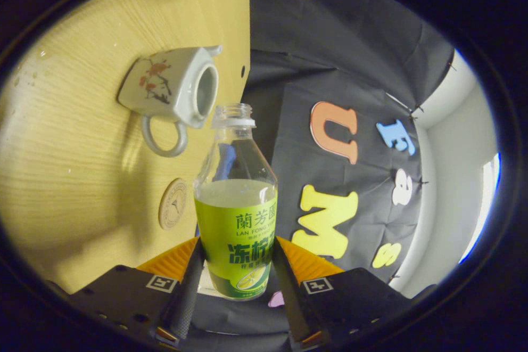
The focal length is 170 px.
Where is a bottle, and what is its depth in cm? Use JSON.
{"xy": [234, 183], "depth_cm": 10.1}
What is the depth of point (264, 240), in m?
0.106
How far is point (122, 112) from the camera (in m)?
0.131
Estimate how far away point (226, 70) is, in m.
0.408
